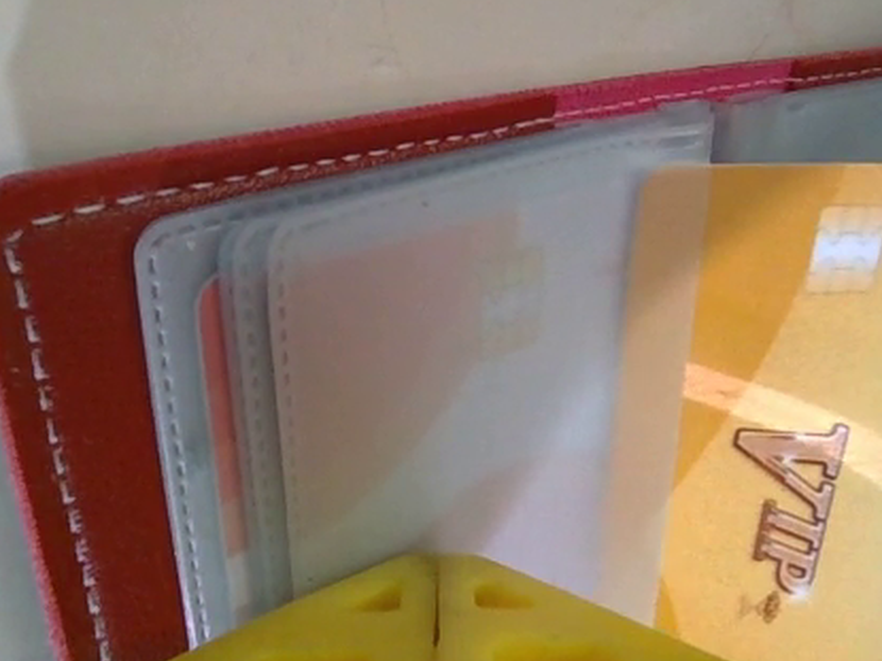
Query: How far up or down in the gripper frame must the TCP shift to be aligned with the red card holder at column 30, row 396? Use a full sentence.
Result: In end-effector coordinates, the vertical delta from the gripper's pointing axis to the red card holder at column 30, row 396 is 37 mm up.
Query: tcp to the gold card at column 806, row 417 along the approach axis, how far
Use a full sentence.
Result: Along the tool axis, the gold card at column 806, row 417 sits beyond the tool tip by 21 mm.
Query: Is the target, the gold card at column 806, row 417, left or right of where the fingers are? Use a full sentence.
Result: In this image, the gold card at column 806, row 417 sits on the gripper's right.
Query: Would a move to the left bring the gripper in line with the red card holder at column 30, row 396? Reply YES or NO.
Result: YES
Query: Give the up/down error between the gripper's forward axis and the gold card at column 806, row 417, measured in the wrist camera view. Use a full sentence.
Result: The up/down move of the end effector in its own frame that lines it up with the gold card at column 806, row 417 is 10 mm up.
